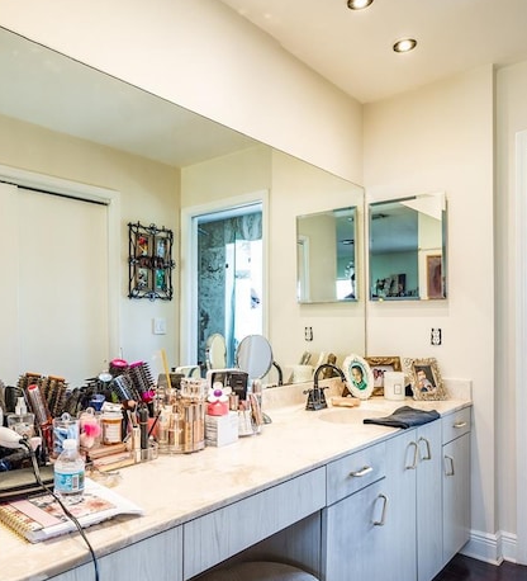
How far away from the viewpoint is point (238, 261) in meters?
2.17

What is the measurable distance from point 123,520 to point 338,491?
0.76 metres

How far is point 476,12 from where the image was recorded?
2.10 metres

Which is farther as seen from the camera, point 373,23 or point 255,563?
point 373,23

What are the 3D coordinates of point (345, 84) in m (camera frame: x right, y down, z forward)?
(0.48, -1.17, 2.75)

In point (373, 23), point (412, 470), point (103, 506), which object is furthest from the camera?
point (373, 23)

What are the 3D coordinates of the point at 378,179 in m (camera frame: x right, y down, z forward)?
(0.72, -0.68, 2.92)

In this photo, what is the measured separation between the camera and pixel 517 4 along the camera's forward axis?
2036mm

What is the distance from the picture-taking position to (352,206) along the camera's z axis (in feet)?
9.58

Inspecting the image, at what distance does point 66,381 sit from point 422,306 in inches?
76.6

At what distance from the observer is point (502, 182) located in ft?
8.10

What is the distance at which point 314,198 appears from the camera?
2.66 metres

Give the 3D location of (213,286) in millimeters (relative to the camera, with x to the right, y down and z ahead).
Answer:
(-210, -13, 2030)

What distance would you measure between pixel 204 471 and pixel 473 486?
179 centimetres

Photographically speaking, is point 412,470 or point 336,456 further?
point 412,470

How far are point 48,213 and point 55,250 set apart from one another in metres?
0.12

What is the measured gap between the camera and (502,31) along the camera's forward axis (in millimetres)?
2223

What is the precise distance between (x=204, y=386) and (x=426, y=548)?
4.15 ft

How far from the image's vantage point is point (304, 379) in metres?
2.52

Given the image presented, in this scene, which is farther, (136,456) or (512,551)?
(512,551)

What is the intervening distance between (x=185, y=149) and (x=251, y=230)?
48 cm

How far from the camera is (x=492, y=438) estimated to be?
233cm

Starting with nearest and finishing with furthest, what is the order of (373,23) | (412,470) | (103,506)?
1. (103,506)
2. (412,470)
3. (373,23)
